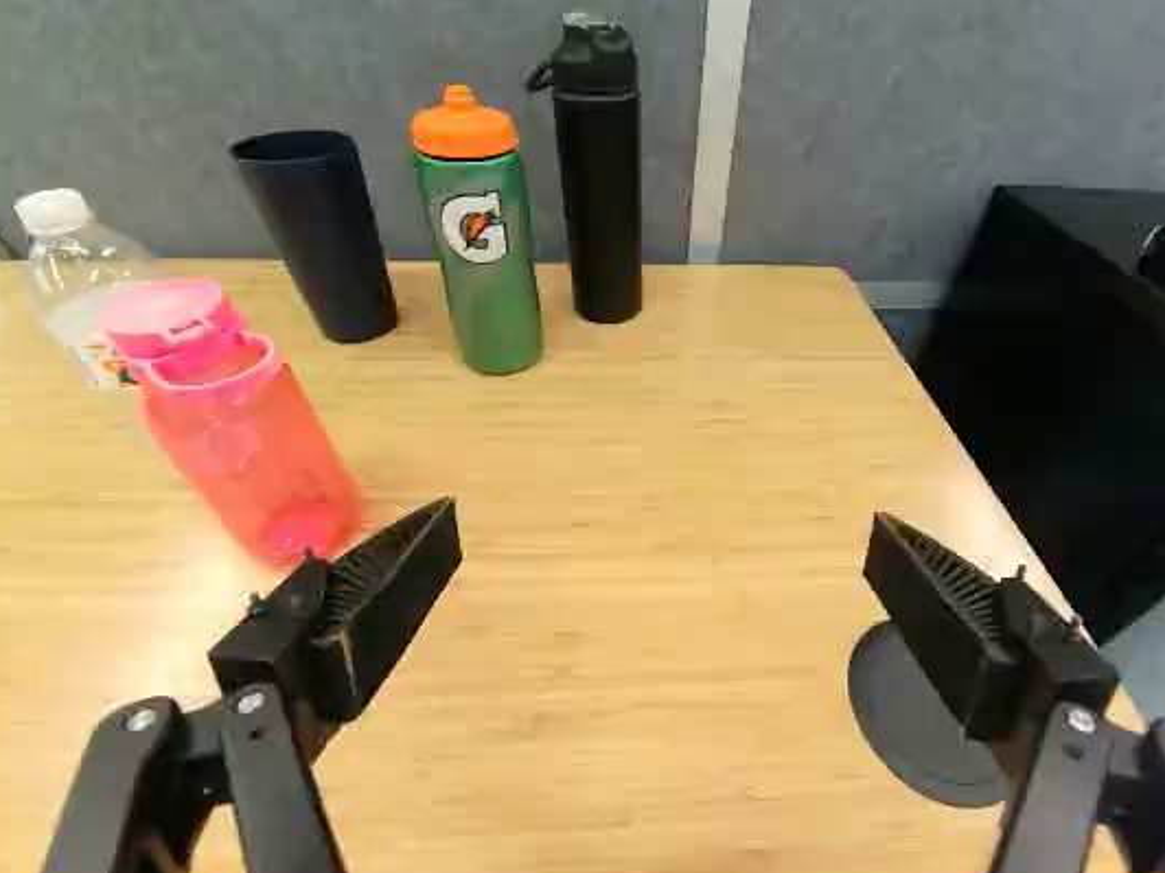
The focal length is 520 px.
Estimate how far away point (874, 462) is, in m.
0.41
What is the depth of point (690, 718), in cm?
26.6
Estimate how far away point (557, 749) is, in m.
0.26
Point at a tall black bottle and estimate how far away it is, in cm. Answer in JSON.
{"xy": [598, 182], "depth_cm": 44.9}
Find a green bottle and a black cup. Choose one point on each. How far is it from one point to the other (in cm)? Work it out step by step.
Green bottle: at (496, 303), depth ~ 42.4 cm
Black cup: at (318, 228), depth ~ 42.2 cm
Difference in the image plane ~ 15.6 cm
Depth difference = 42.4 - 42.2 = 0.2 cm
Total distance = sqrt(difference in the image plane**2 + depth difference**2) = sqrt(15.6**2 + 0.2**2) = 15.6 cm
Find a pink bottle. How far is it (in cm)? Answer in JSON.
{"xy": [268, 458], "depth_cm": 26.2}
